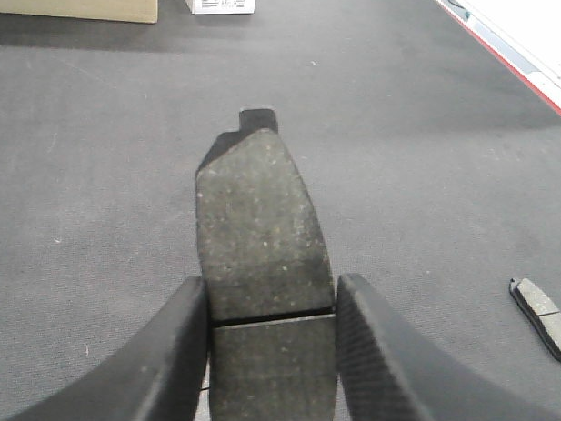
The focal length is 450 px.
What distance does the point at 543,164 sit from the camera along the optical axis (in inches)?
29.93

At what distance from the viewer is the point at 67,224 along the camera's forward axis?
20.49 inches

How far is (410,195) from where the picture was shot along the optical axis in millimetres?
649

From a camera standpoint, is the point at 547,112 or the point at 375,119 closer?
the point at 375,119

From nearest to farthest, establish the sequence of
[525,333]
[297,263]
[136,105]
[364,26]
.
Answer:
[297,263]
[525,333]
[136,105]
[364,26]

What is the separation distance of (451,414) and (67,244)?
1.670ft

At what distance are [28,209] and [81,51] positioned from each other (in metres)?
0.38

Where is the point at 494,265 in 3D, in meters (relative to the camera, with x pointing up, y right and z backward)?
(-0.070, 0.271, -0.580)

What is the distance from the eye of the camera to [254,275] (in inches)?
4.78

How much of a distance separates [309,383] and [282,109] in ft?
2.17

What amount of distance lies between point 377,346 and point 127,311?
417 millimetres

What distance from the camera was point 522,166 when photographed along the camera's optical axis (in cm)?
74.6

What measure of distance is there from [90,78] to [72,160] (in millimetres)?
206

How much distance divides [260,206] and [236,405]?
54mm

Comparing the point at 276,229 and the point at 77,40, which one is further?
the point at 77,40

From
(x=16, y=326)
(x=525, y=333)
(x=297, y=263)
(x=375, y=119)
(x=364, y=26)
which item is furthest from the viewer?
(x=364, y=26)

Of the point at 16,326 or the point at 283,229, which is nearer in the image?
the point at 283,229

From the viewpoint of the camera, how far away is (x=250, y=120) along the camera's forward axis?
132 mm

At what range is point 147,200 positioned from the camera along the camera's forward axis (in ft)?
1.85

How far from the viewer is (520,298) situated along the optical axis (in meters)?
0.54

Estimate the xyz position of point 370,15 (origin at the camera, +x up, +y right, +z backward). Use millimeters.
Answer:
(484, 222, -1100)

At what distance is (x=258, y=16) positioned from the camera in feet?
3.26

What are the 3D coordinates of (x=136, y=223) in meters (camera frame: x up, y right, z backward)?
(-0.015, -0.172, -0.537)
